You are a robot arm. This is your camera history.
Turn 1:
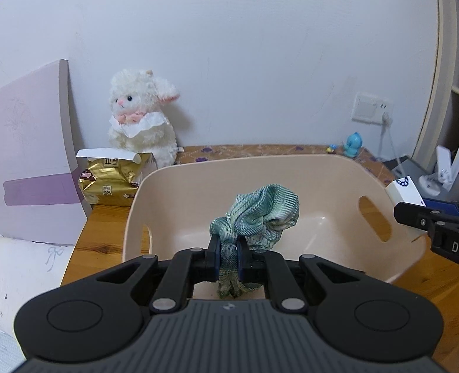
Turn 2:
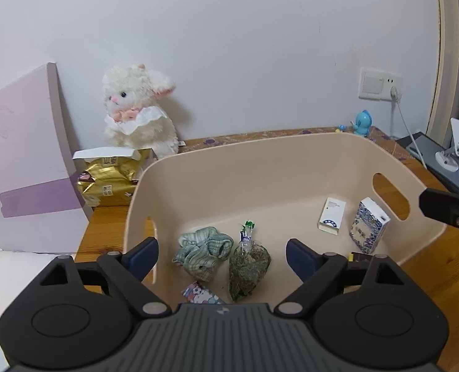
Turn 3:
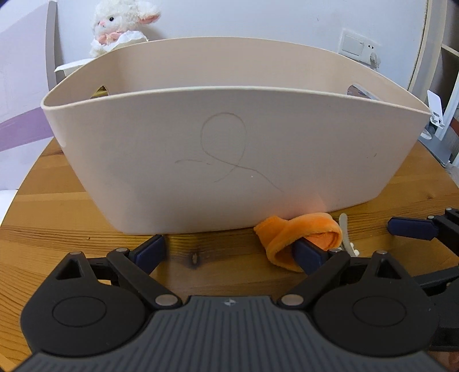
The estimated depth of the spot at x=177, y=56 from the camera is 8.8 inches.
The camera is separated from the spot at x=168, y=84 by 9.6 inches.
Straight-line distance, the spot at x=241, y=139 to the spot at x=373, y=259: 3.2 inches.
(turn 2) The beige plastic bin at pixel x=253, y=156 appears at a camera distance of 11.7 inches.
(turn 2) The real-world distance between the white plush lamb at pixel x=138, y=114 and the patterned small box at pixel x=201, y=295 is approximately 13.5 inches.
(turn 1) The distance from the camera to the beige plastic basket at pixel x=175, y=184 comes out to 11.1 inches.
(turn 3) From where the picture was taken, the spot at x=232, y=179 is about 4.4 inches away.
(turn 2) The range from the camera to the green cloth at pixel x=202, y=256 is 9.6 inches.
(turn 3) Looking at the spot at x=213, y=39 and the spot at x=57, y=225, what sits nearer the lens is the spot at x=57, y=225.
